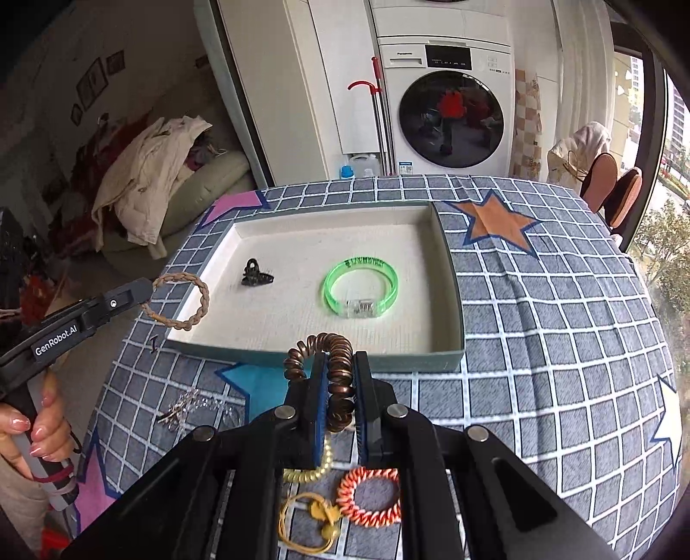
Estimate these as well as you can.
- What's the 3D distance pixel <329, 403> to pixel <187, 364>?
[1] 9.1 in
[2] 19.3 in
- [1]
- Compute the depth of pixel <140, 301> in camera coordinates.
[1] 6.5 in
[2] 13.3 in
- [1]
- Find the distance between pixel <390, 125> and the camera.
[1] 37.7 in
[2] 24.5 in
- [1]
- What's the range from the camera to pixel <329, 403>?
[1] 5.7 in
[2] 4.0 in
[3] 8.2 in
[4] 2.8 in
- [2]
